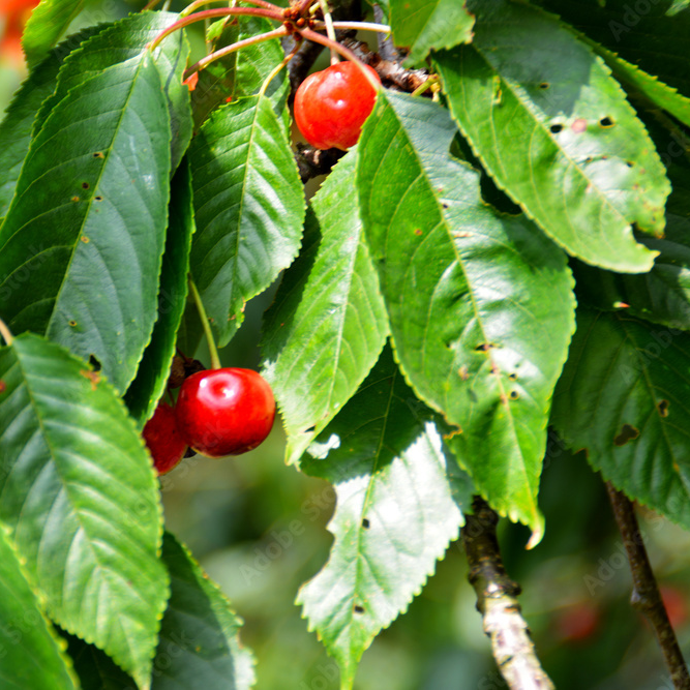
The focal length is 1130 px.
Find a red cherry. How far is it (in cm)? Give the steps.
Location: (226, 411)
Edge pixels: (178, 417), (275, 403)
Span in the image = sqrt((275 - 178)**2 + (417 - 403)**2) = 98 px
Real span ~ 2.0 cm
Distance = focal length * real span / span in the image = 1130 * 2.0 / 98 = 23.1 cm
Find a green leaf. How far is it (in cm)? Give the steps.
Location: (467, 298)
Edge pixels: (395, 93), (538, 537)
Span in the image = sqrt((538 - 395)**2 + (537 - 93)**2) = 466 px
Real span ~ 8.5 cm
Distance = focal length * real span / span in the image = 1130 * 8.5 / 466 = 20.6 cm
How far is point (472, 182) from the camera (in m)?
0.21
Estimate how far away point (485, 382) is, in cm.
20.2
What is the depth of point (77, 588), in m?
0.19
